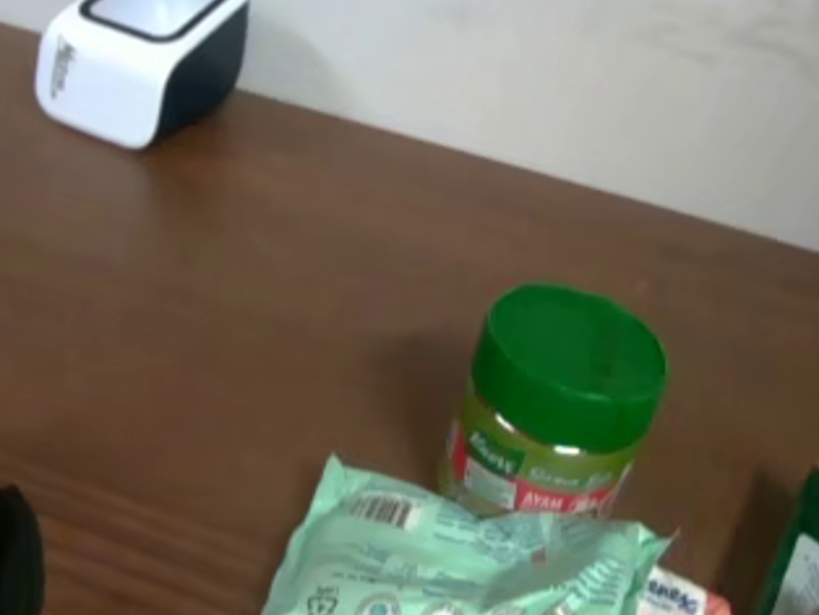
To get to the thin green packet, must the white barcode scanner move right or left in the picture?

right

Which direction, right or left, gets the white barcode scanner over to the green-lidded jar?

right

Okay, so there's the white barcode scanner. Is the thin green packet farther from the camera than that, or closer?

closer

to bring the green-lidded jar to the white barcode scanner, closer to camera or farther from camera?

farther

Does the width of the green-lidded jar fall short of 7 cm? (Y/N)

Y

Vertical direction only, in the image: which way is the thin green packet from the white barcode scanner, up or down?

down

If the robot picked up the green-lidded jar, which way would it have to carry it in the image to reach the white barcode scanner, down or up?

up

